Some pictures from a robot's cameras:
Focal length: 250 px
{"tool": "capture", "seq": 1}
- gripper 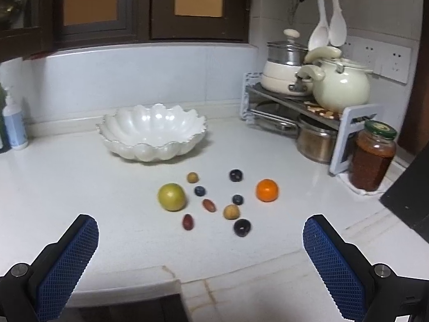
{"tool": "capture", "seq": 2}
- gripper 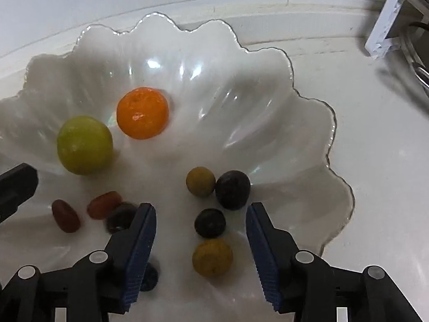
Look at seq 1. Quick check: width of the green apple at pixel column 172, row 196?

roughly 4.8 centimetres

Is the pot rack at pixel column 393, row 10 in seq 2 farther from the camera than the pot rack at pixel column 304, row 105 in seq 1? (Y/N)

N

